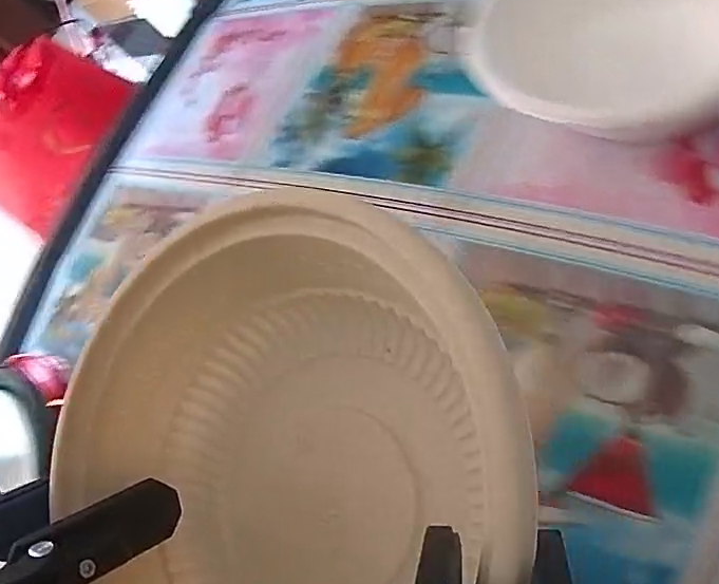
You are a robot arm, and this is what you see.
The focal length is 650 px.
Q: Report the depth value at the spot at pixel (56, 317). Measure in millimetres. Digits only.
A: 408
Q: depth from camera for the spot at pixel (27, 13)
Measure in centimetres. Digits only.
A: 317.2
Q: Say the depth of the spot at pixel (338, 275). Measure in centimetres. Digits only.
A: 16.4
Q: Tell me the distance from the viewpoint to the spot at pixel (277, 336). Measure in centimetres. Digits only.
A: 18.0
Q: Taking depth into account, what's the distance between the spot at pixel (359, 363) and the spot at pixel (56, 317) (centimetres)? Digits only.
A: 31.5
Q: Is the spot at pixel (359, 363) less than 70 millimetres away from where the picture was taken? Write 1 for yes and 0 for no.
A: 0
